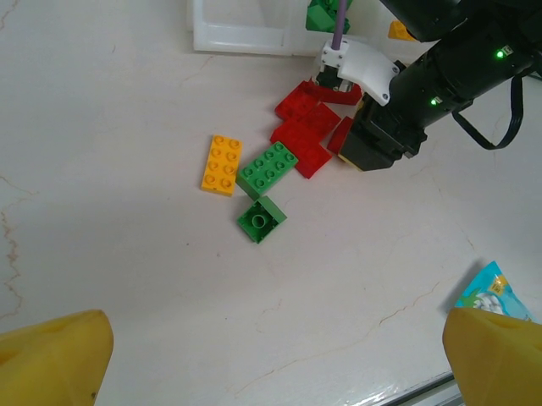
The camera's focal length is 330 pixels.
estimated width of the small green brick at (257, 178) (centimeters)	3.1
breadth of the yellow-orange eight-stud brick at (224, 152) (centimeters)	3.0
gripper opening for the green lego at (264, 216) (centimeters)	3.8
